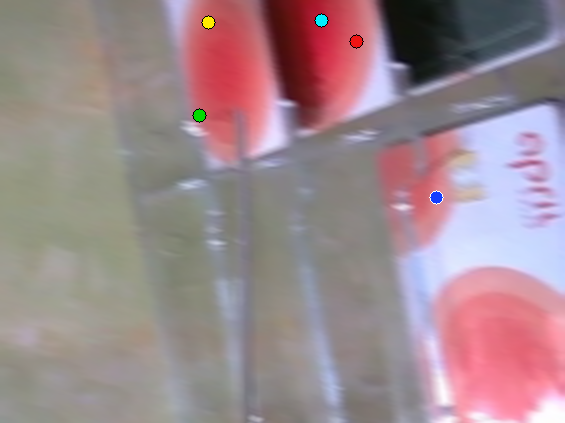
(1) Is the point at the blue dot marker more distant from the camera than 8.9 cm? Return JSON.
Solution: {"value": true}
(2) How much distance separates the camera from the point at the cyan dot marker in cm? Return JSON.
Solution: {"value_cm": 18.8}
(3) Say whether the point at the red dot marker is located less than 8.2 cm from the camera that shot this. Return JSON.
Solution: {"value": false}
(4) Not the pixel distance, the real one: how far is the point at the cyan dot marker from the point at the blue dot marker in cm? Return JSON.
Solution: {"value_cm": 5.3}
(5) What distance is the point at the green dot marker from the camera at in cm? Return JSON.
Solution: {"value_cm": 22.9}
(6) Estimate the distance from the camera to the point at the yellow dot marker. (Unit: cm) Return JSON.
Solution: {"value_cm": 21.3}
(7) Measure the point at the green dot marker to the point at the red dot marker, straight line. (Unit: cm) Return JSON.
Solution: {"value_cm": 6.7}
